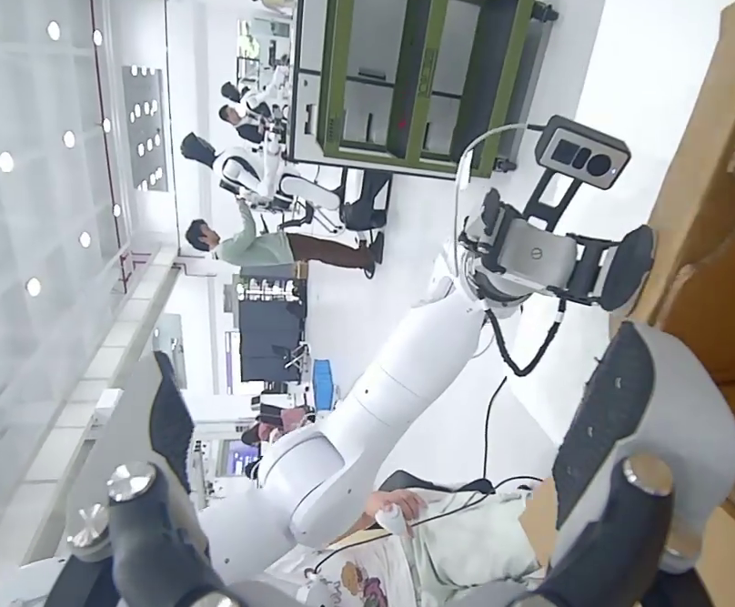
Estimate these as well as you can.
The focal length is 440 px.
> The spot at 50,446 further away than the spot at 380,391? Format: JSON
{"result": true}
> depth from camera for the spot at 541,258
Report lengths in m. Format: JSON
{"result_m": 0.32}
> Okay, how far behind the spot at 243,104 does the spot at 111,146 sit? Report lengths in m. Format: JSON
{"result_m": 2.03}
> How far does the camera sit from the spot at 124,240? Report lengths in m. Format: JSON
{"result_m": 6.78}
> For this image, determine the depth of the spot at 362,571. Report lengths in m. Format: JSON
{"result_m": 0.97}
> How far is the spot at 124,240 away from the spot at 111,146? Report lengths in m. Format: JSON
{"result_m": 1.35}
